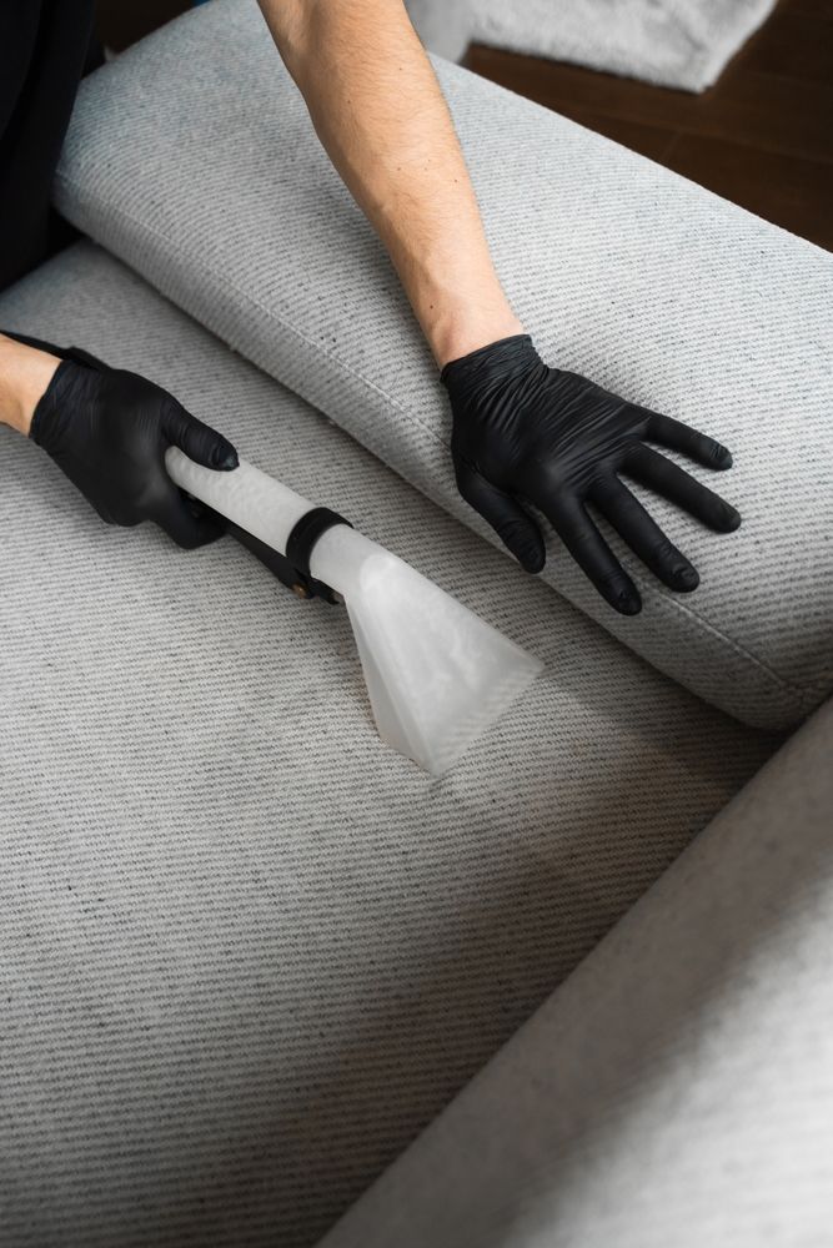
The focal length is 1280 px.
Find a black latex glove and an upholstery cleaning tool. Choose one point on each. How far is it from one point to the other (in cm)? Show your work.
Black latex glove: at (573, 464), depth ≈ 69.9 cm
Upholstery cleaning tool: at (384, 612), depth ≈ 71.8 cm
Gap across the image ≈ 13.2 cm
Depth gap = 71.8 − 69.9 = 1.9 cm
Straight-line distance = √(gap across the image² + depth gap²) = √(13.2² + 1.9²) = 13.3 cm
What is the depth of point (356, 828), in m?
0.699
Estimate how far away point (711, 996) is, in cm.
51.4
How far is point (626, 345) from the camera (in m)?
0.734
